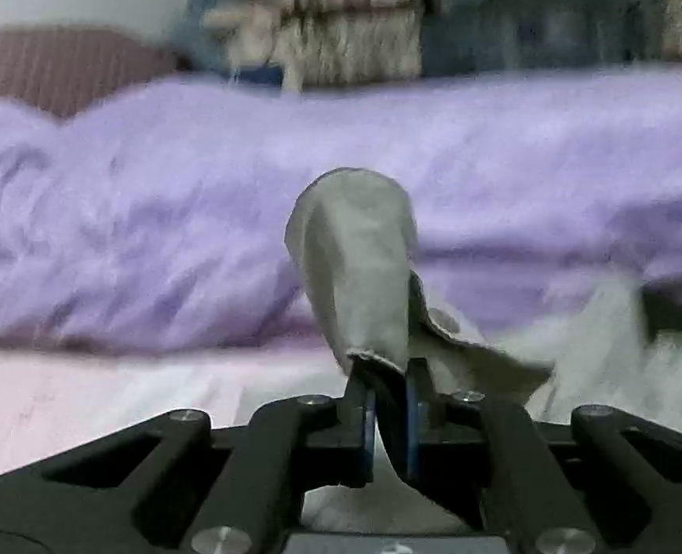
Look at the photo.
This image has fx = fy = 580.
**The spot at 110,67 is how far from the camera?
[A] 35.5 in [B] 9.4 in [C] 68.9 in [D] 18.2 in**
C

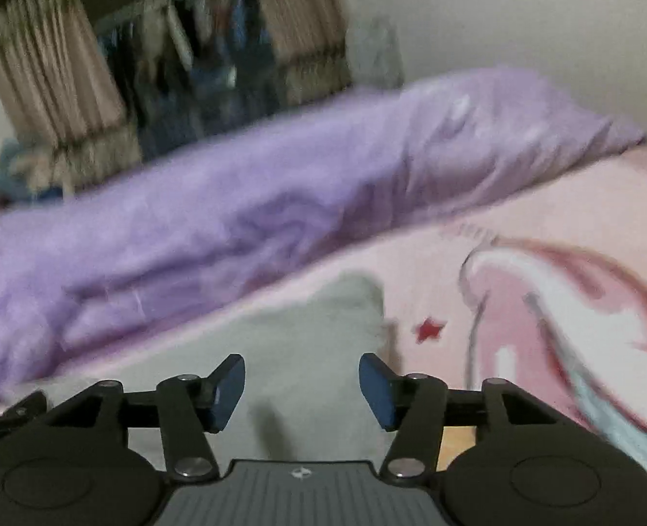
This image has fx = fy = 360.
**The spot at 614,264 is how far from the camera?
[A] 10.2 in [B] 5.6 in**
A

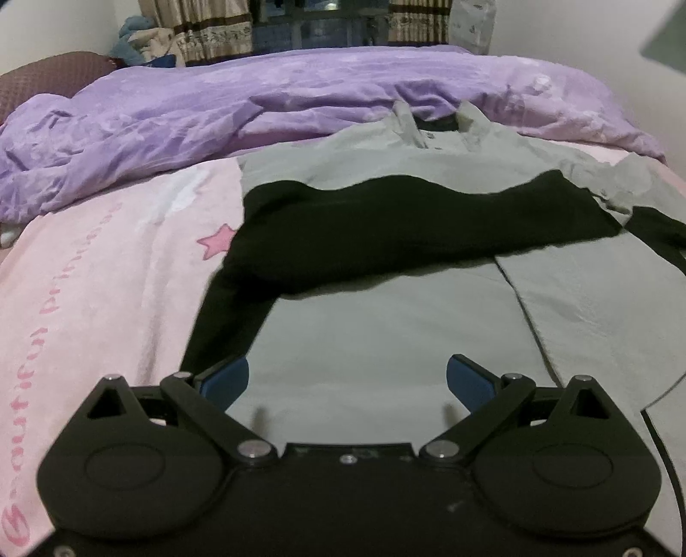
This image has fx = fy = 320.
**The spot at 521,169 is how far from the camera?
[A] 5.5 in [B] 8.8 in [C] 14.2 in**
C

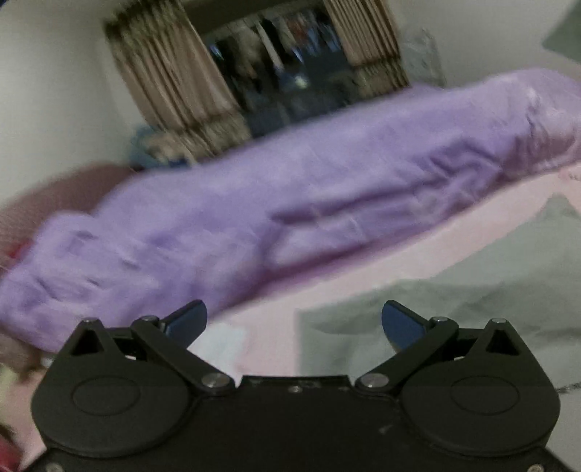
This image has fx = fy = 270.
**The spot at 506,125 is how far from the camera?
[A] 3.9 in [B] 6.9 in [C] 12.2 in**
C

